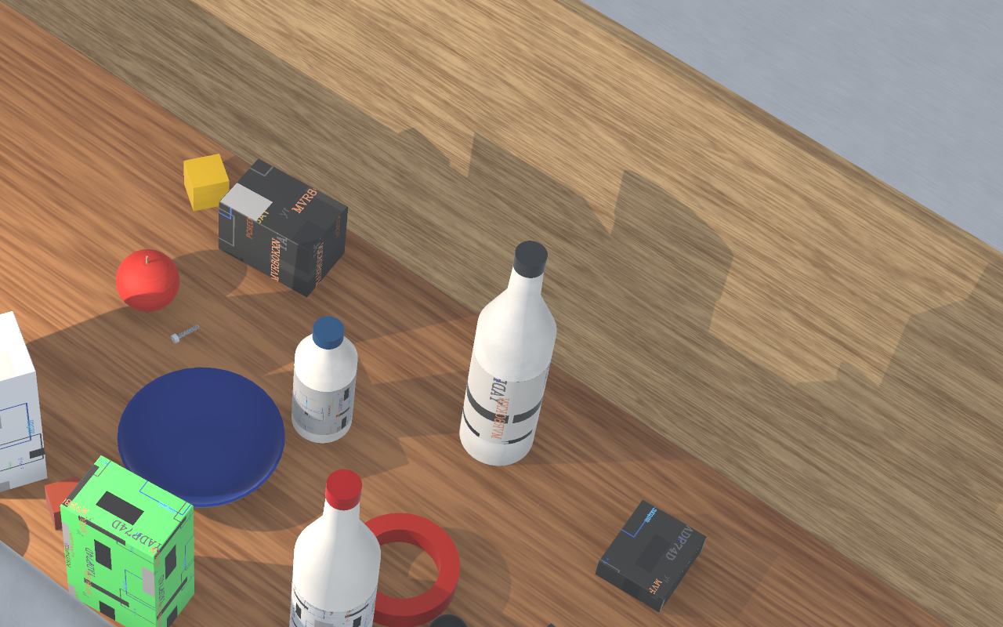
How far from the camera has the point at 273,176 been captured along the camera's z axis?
2.310 m

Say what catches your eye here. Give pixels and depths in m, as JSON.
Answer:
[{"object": "bottle", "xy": [324, 382], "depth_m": 2.132}]

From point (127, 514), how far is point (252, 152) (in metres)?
0.995

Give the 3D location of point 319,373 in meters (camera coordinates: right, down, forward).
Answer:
(-0.176, 0.058, 2.128)

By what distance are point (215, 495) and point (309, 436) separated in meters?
0.117

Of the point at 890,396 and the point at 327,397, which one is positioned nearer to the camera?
the point at 327,397

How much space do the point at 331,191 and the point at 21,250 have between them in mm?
583

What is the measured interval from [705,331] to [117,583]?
808 mm

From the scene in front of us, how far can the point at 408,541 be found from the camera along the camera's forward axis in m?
2.157

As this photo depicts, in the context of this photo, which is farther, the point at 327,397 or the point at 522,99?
the point at 522,99

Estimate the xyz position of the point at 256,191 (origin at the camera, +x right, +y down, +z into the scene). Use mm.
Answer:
(-255, -127, 2296)

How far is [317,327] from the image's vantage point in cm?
211.2

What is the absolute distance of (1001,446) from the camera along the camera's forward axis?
7.663 ft

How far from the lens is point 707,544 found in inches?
86.47

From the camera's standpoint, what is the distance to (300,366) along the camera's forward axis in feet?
7.008

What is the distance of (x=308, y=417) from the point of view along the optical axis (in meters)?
2.186

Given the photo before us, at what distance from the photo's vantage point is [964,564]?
2.506m

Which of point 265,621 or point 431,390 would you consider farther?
point 431,390
